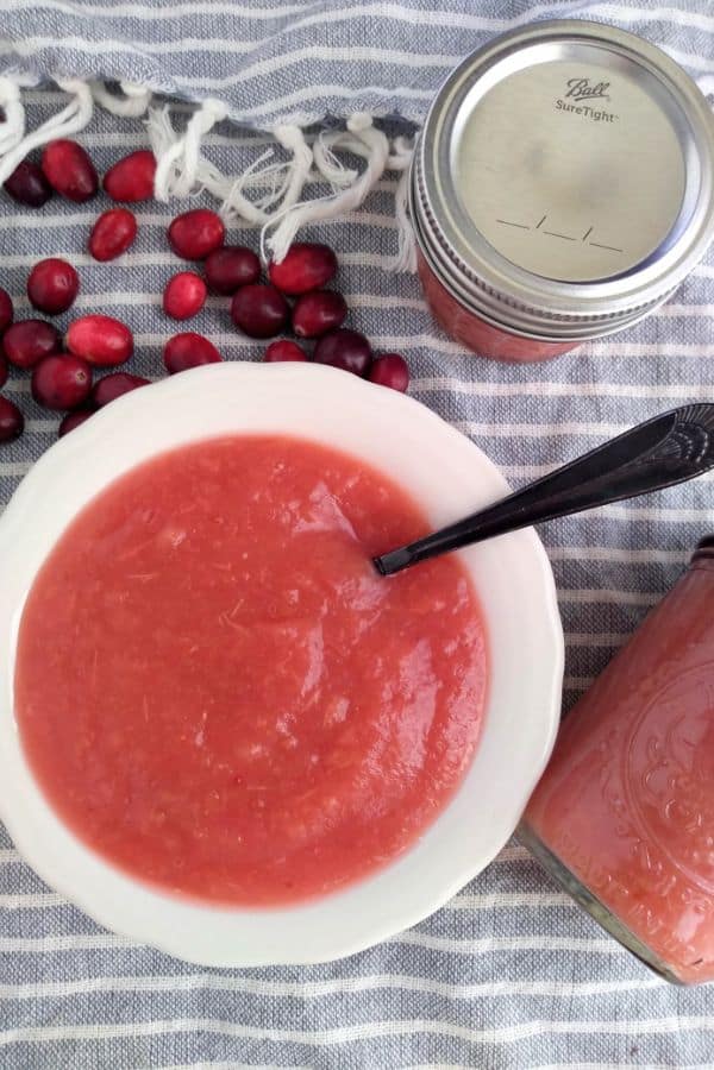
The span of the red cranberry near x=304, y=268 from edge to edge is 1.4 cm.
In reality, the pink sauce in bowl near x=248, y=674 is 11.8 cm wide.
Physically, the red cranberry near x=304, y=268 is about 2.0 cm in length.
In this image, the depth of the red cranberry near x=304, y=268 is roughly 42.4 cm.
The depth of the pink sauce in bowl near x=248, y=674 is 37.1 cm.
